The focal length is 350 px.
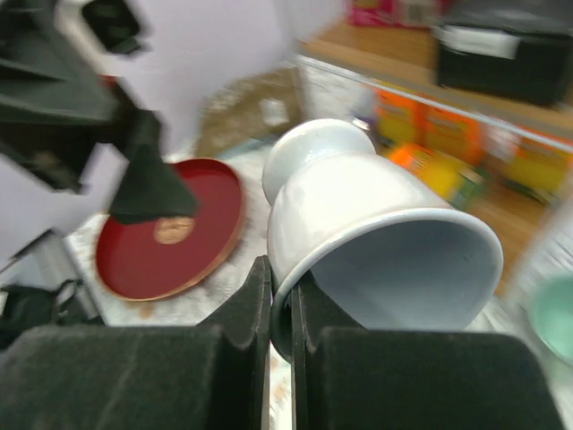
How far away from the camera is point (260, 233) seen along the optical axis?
574mm

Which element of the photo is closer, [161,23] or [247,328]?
[247,328]

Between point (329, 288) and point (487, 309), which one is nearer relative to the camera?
point (329, 288)

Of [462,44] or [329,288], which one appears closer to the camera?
[329,288]

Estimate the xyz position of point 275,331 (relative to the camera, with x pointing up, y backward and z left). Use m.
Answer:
(-0.035, -0.111, 0.004)

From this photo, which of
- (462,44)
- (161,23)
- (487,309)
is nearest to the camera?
(462,44)

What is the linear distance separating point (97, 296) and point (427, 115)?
0.595 meters

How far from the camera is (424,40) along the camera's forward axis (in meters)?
0.329

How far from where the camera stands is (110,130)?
10.58 inches

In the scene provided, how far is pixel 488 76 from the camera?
25.1 cm

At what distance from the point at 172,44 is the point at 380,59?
1.805ft

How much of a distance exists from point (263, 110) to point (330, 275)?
22.02 inches

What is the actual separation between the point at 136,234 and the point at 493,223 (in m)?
0.584

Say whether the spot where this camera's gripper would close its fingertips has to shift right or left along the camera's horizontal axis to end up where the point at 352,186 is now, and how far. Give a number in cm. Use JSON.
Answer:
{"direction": "right", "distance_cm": 2.4}

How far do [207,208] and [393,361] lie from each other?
0.622 meters

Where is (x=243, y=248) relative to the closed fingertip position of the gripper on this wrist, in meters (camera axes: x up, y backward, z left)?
(-0.028, -0.417, 0.067)

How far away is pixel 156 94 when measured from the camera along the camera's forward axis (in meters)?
0.752

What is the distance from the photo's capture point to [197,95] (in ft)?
2.676

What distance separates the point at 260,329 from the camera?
0.076 metres

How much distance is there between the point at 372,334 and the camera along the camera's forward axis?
0.034 m

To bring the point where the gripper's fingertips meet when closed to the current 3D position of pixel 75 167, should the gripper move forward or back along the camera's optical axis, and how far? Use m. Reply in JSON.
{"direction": "forward", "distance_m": 0.098}

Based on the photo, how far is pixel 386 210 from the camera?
0.343 feet

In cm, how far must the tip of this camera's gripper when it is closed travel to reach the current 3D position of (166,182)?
14.1

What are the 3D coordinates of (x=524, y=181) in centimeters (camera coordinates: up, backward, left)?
(4.9, -45.3, -30.9)

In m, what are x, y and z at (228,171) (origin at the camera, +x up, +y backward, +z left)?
(0.087, -0.647, 0.107)

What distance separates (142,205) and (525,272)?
1.423ft

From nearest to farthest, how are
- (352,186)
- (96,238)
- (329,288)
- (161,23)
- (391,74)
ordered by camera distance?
(352,186) → (329,288) → (391,74) → (96,238) → (161,23)
